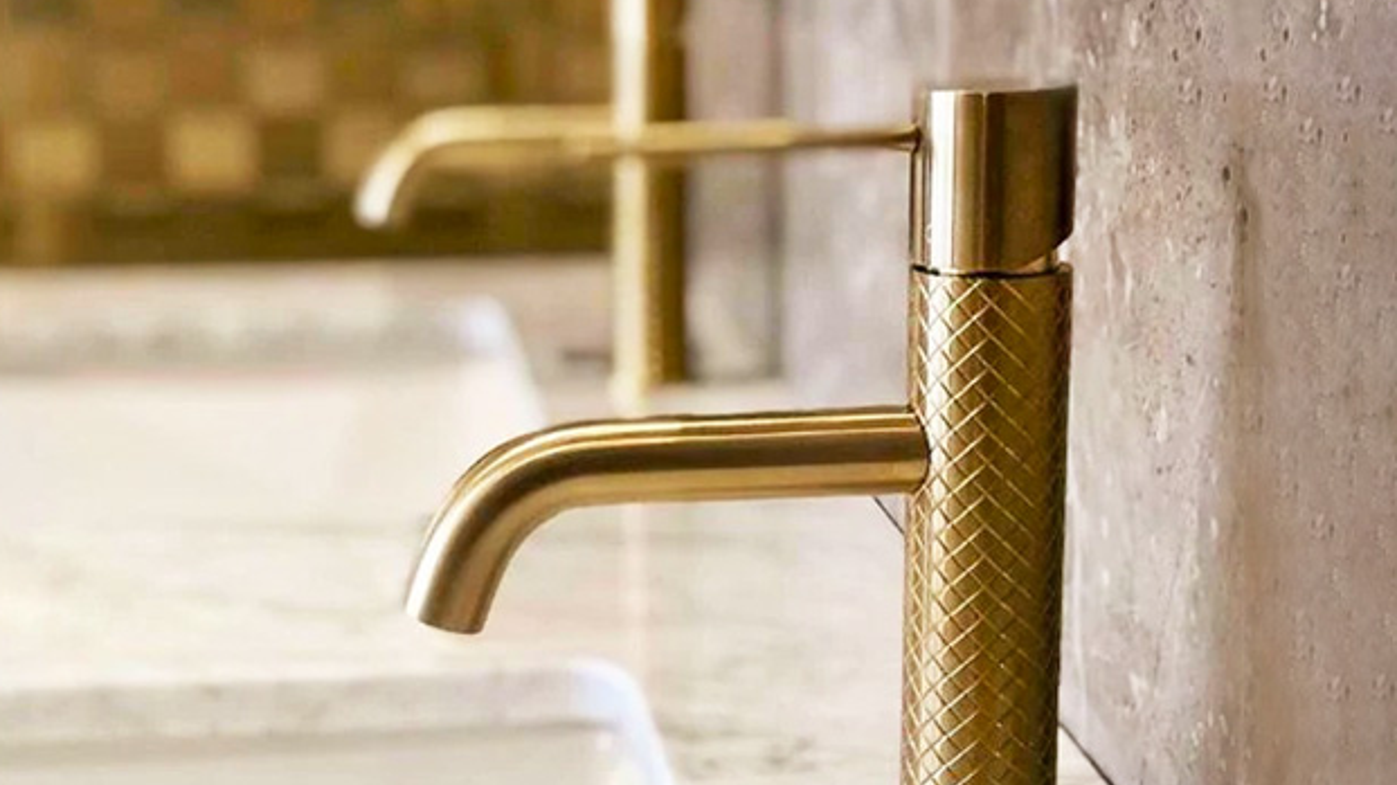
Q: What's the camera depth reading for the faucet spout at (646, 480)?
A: 87.5cm.
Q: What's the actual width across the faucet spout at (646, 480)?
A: 1.8cm.
